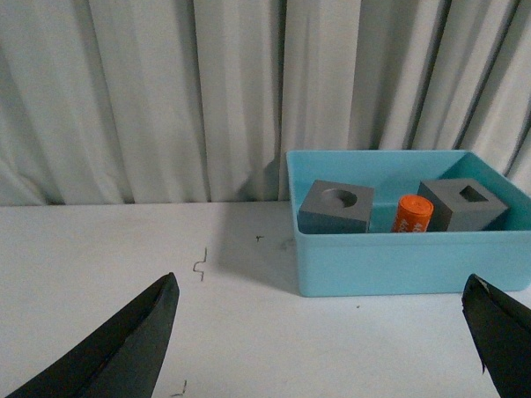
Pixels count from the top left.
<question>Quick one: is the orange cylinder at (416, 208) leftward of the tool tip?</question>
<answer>No.</answer>
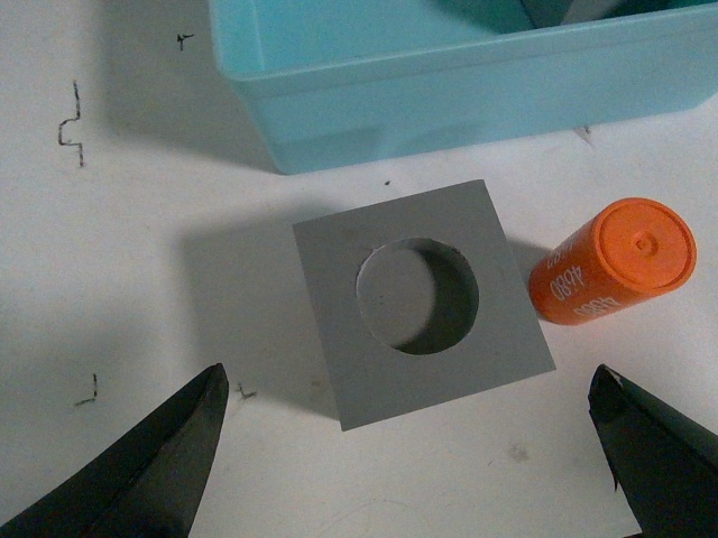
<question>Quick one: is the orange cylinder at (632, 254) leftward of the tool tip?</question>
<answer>No.</answer>
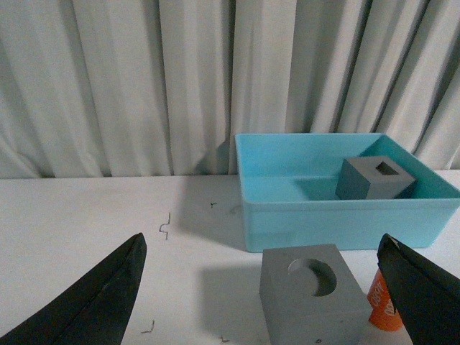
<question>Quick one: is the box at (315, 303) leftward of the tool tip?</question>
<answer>No.</answer>
